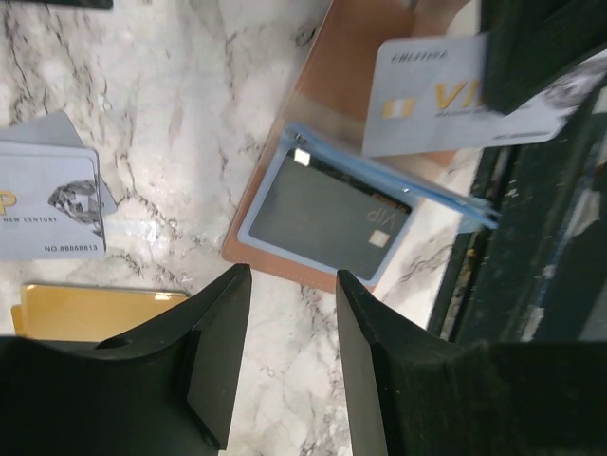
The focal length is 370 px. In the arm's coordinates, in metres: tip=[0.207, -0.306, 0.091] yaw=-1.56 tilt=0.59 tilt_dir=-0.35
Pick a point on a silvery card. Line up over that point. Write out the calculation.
Silvery card: at (49, 194)
Where the gripper would land: (269, 231)
Error right in the picture ≈ -0.108 m
Error up in the picture ≈ 0.025 m
Picture right, in the arm's axes = (cos(yaw), sin(yaw)) = (cos(-1.56), sin(-1.56)) = (0.011, -1.000)
Picture up, in the arm's axes = (-sin(yaw), cos(yaw)) = (1.000, 0.011)
Move = error right × picture right + error up × picture up = -0.108 × (0.011, -1.000) + 0.025 × (1.000, 0.011) = (0.024, 0.108) m
Goal = tip + move = (0.207, -0.306) + (0.024, 0.108) = (0.231, -0.198) m
Length of the move = √(0.024² + 0.108²) = 0.111 m
Lined up before moving (within 0.02 m)? 0.111 ≥ 0.02, so no
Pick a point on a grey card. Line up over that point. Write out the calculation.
Grey card: at (53, 128)
Where the gripper would land: (269, 231)
Error right in the picture ≈ -0.099 m
Error up in the picture ≈ 0.056 m
Picture right, in the arm's axes = (cos(yaw), sin(yaw)) = (cos(-1.56), sin(-1.56)) = (0.011, -1.000)
Picture up, in the arm's axes = (-sin(yaw), cos(yaw)) = (1.000, 0.011)
Move = error right × picture right + error up × picture up = -0.099 × (0.011, -1.000) + 0.056 × (1.000, 0.011) = (0.055, 0.100) m
Goal = tip + move = (0.207, -0.306) + (0.055, 0.100) = (0.262, -0.206) m
Length of the move = √(0.055² + 0.100²) = 0.114 m
Lined up before moving (within 0.02 m)? 0.114 ≥ 0.02, so no
